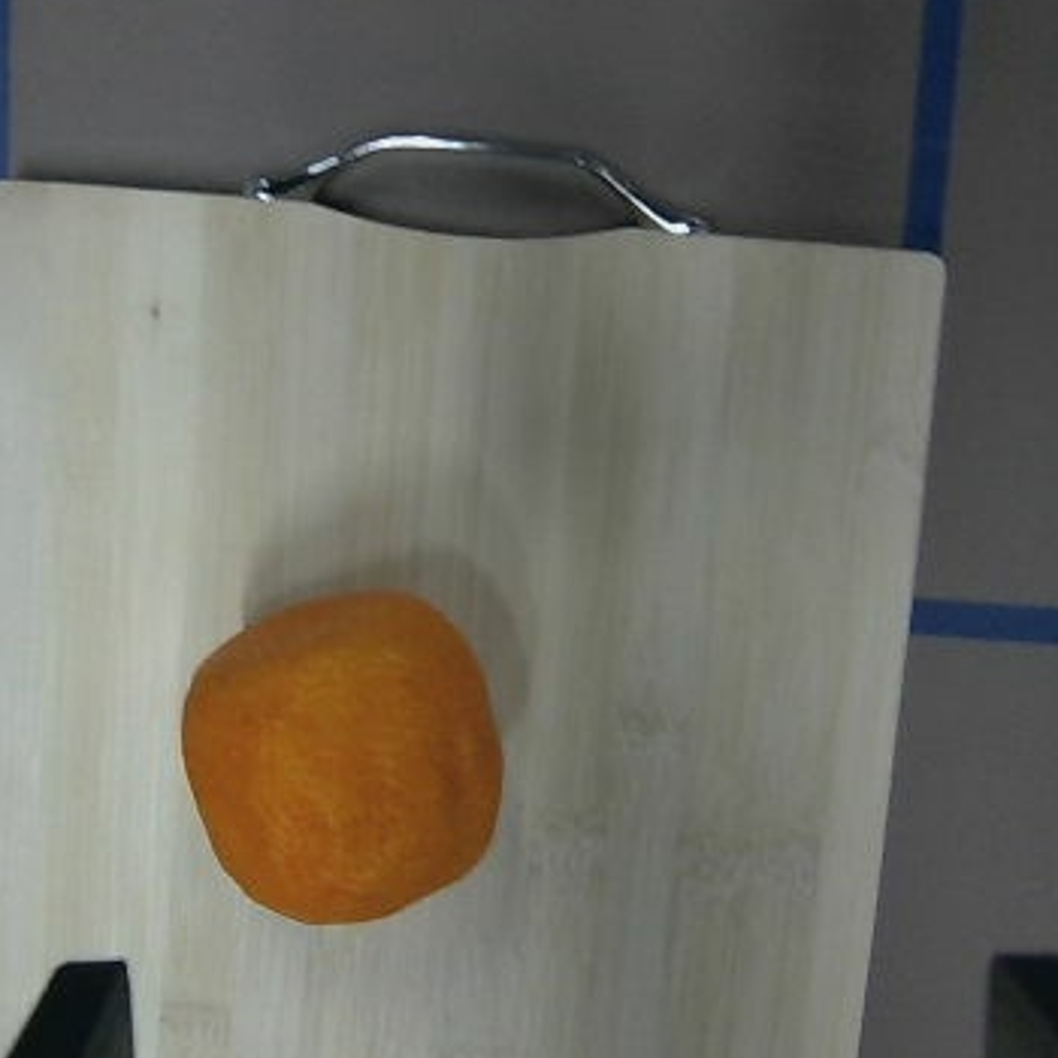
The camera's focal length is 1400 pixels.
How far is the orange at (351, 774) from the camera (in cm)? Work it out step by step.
Physical size ≈ 6.5 cm
Edges: (295, 605), (395, 907)
Apparent size = √((395 - 295)² + (907 - 605)²) = 318 px
Depth = focal length · physical size / apparent size = 1400 · 6.5 / 318 = 28.6 cm
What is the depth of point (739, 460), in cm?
31.4
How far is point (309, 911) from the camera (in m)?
0.284
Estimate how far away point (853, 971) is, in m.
0.330
